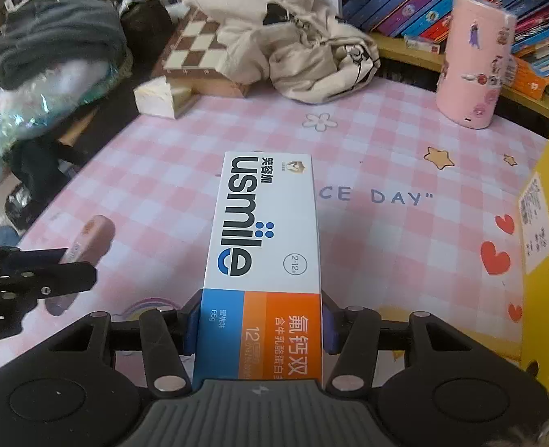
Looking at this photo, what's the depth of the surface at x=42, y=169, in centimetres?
35.1 cm
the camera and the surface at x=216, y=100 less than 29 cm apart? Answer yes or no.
no
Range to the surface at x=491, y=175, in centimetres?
27.0 cm
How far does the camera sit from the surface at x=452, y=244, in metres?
0.227 m
